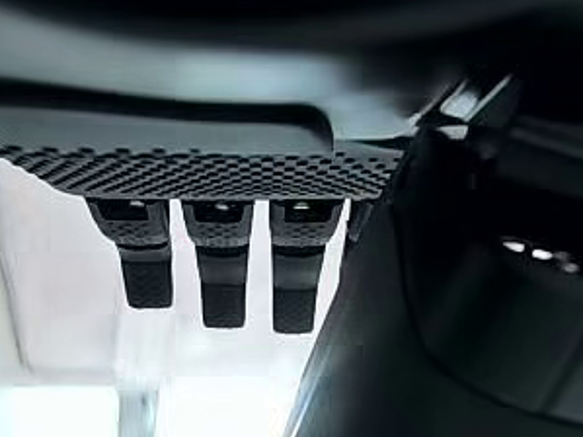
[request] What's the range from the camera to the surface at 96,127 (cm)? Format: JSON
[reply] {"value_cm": 6.9}
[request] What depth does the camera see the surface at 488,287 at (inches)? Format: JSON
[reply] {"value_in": 2.1}
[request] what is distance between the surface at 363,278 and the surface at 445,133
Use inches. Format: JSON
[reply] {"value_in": 0.7}
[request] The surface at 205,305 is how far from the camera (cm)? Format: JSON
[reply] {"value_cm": 21.0}
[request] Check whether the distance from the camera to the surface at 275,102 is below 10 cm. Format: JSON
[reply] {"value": true}
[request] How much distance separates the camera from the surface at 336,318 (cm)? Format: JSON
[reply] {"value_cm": 6.7}
